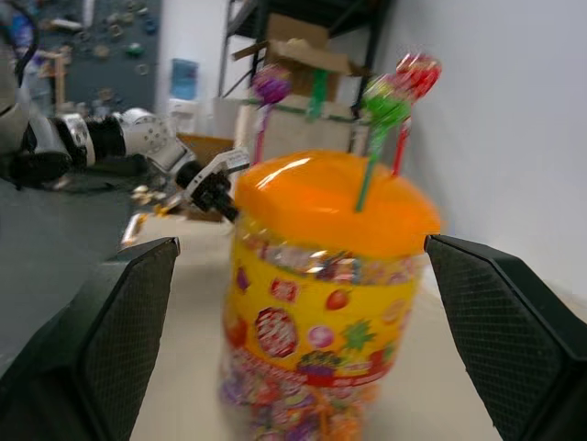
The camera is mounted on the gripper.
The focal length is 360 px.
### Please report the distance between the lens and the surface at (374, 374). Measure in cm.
Its depth is about 22.9 cm.

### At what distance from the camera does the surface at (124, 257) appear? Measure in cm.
It's 8.0 cm away.

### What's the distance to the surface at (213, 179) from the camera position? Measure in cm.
53.0 cm from the camera.

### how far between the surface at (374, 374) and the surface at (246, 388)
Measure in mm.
It comes to 84 mm.

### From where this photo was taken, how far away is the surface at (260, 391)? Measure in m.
I'd estimate 0.230 m.

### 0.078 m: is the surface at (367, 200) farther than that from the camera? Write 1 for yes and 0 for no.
1

